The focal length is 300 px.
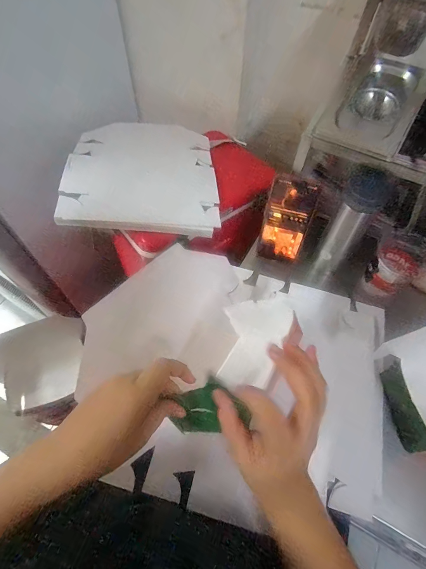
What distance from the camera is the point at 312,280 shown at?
0.598 m

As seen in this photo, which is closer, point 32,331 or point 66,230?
point 32,331

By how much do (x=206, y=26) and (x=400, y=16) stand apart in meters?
0.386

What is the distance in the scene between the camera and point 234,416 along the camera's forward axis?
0.915ft

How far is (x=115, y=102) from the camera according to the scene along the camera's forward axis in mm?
926

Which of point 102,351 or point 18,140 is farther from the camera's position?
point 18,140

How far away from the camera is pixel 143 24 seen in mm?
682

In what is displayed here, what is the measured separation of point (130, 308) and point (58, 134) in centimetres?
71.8

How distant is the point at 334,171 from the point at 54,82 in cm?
76.1

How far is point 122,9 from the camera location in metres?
0.681

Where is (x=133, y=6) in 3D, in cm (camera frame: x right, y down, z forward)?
(-17.3, -60.5, 66.1)

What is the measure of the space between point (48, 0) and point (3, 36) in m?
0.141

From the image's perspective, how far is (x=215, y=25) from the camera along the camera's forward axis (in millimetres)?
638

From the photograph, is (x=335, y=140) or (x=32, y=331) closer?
(x=335, y=140)

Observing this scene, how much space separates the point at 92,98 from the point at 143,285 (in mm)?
767

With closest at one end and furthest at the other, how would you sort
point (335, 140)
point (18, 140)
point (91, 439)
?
point (91, 439) < point (335, 140) < point (18, 140)

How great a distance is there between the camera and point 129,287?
38.1 centimetres

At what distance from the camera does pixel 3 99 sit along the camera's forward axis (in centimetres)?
68.9

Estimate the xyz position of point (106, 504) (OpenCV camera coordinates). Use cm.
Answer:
(-13.2, 27.1, 37.5)

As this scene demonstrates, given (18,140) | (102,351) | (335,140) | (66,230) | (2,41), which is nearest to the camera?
(102,351)

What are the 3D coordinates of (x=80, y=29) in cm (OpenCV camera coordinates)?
(-33.5, -64.2, 76.7)

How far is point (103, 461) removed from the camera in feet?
0.921

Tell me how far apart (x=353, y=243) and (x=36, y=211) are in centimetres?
83.9
